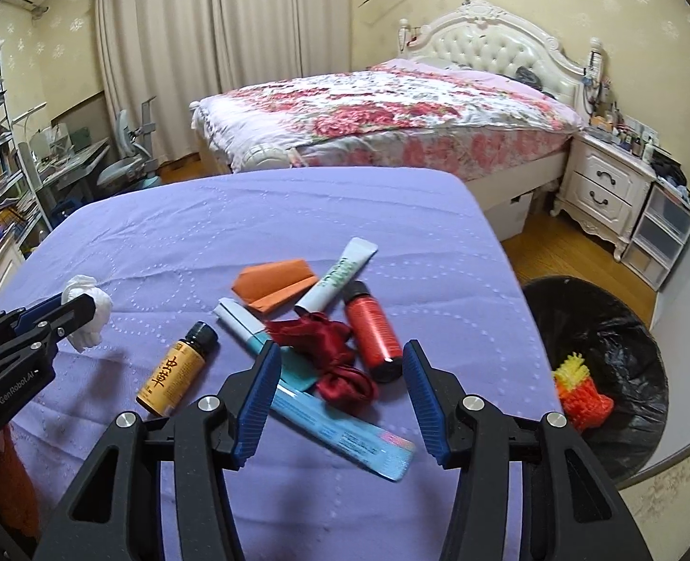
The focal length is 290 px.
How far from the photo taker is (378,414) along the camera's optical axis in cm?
14.7

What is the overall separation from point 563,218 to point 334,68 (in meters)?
2.598

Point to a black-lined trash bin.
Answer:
[627,348]

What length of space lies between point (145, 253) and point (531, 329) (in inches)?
14.69

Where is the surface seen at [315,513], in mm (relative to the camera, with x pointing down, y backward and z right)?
(113, -109, -14)

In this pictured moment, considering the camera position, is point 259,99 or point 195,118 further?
point 195,118

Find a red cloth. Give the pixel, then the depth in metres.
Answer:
(337, 362), 0.148 metres

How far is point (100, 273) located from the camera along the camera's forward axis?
9.88 inches

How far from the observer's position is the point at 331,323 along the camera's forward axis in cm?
16.7

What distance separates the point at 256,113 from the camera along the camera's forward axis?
68.3 cm

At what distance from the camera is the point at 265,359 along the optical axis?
0.331ft

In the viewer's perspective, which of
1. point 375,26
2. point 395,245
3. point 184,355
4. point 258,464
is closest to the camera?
point 258,464

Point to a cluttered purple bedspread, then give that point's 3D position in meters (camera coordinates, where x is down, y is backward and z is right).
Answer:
(294,215), at (-0.068, -0.298, -0.053)

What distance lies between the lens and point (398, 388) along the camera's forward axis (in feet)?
0.517

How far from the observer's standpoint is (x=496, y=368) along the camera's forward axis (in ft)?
0.515

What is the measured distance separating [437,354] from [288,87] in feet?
4.690

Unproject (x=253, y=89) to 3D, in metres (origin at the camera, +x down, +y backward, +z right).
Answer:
(-1.079, -1.345, -0.521)

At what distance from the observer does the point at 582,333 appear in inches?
12.35

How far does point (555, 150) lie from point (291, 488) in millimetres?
1632

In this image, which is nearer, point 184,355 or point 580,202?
point 184,355

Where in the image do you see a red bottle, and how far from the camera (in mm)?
[372,331], 164 mm
